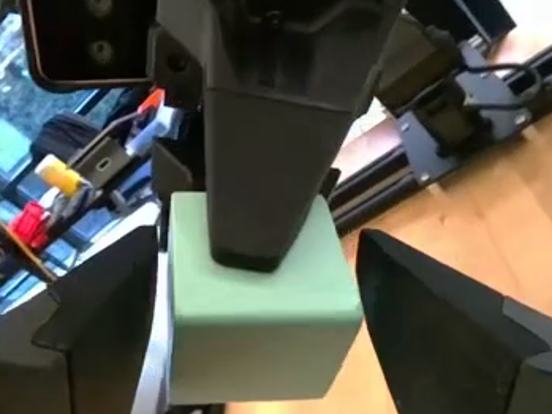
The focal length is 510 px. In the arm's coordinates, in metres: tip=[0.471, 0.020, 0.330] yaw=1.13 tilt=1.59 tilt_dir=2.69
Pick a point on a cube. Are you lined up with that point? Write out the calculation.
Cube: pixel (258, 297)
Going straight down, the gripper lands at: (260, 250)
Offset right in the picture ~ -0.002 m
Offset up in the picture ~ -0.017 m
Picture right, in the arm's axes = (cos(yaw), sin(yaw)) = (cos(1.13), sin(1.13)) = (0.427, 0.904)
Picture up, in the arm's axes = (-sin(yaw), cos(yaw)) = (-0.904, 0.427)
Move = offset right * picture right + offset up * picture up = -0.002 * (0.427, 0.904) + (-0.017) * (-0.904, 0.427) = (0.015, -0.009) m
Target = tip + move = (0.471, 0.020) + (0.015, -0.009) = (0.486, 0.011) m
Distance to move = sqrt(0.015**2 + (-0.009)**2) = 0.017 m
Lined up (within 0.02 m)? 0.017 < 0.02, so yes
